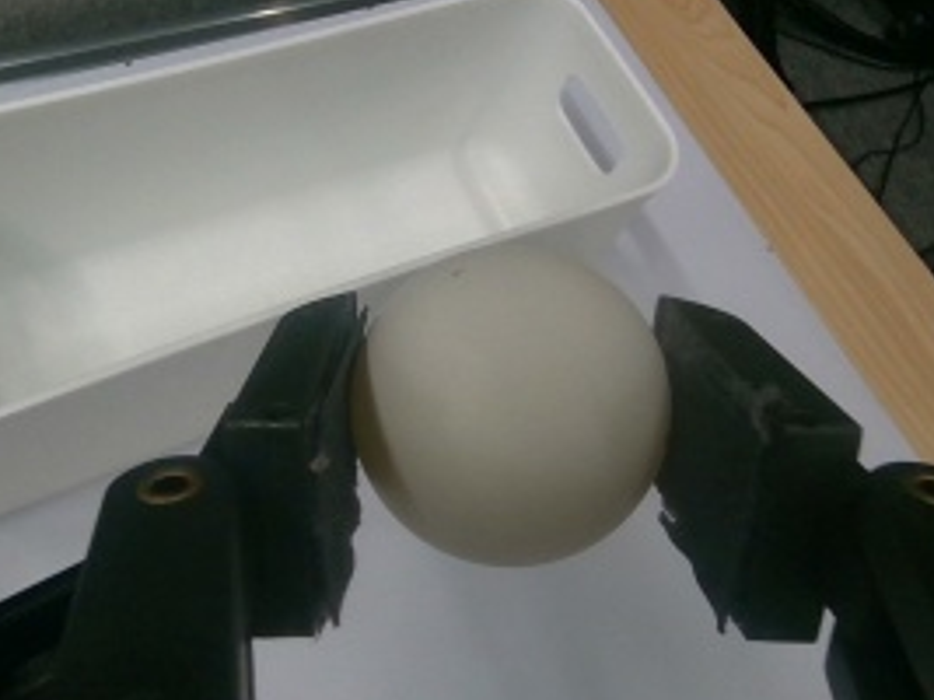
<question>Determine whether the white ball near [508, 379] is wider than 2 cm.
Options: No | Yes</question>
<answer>Yes</answer>
